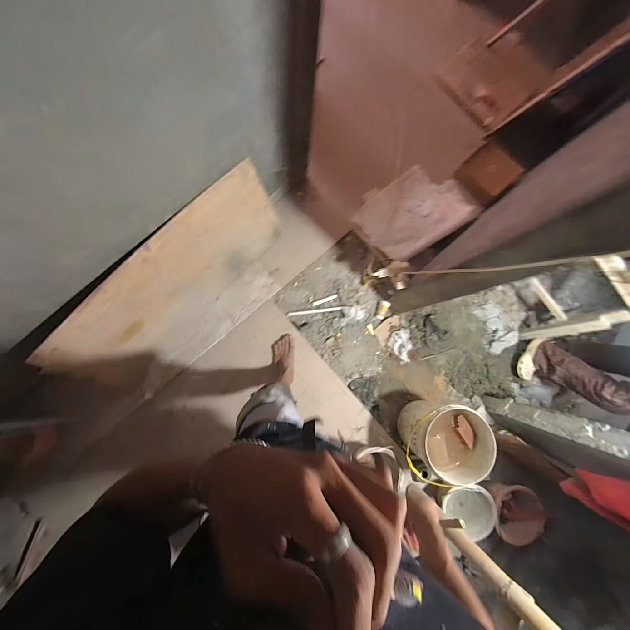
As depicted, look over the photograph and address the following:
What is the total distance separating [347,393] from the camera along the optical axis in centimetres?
143.1

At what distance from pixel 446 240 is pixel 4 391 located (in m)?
2.284

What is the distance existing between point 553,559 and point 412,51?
2880 mm

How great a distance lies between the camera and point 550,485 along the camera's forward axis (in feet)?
4.077

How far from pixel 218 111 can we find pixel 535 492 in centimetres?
203.8

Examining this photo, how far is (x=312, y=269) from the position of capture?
1.526 meters

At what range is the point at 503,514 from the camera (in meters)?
1.417

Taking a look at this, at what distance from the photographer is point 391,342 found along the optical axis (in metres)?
1.544

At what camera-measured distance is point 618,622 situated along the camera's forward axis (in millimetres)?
953

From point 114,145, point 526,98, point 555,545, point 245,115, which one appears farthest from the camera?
point 526,98

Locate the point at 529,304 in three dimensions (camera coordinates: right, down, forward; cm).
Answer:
(141.2, -6.7, 181.4)

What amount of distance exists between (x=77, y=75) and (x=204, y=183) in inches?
17.37

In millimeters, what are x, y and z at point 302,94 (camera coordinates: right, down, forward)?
(-45, -769, 961)

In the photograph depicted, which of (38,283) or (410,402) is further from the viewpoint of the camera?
(410,402)

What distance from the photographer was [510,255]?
662 millimetres

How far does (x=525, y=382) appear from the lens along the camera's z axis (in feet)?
5.408

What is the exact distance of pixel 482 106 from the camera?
168.2cm

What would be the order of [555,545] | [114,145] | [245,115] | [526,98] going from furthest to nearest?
[526,98] > [555,545] > [245,115] > [114,145]

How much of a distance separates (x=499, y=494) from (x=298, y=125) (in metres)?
1.866

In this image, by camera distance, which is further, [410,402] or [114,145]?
[410,402]

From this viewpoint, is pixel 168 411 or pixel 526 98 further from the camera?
pixel 526 98

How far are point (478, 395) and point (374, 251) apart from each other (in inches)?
40.95

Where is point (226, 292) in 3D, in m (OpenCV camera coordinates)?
(-0.454, -0.115, 1.416)
